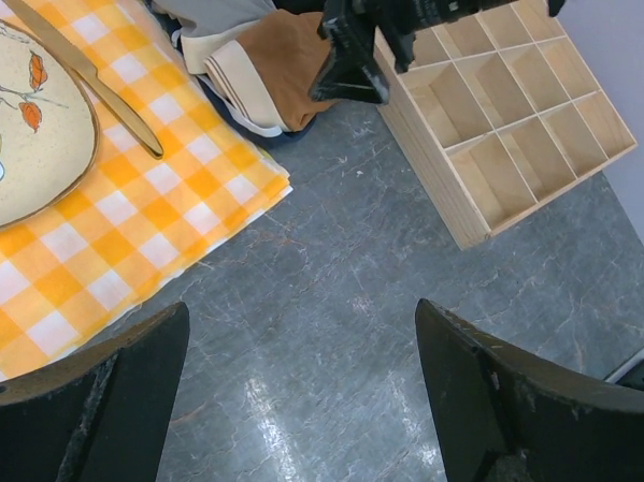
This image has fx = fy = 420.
To slip past the knife located at (67, 53) without contact, should the gripper travel along the left or right part of the frame? Right
If an object sitting exactly at the photo's centre swapped places with the knife located at (67, 53), which way would that object move, right or left? Left
Suppose the woven checked cloth located at (40, 283) gets nudged to the right in the picture; would it end up more centred? Yes
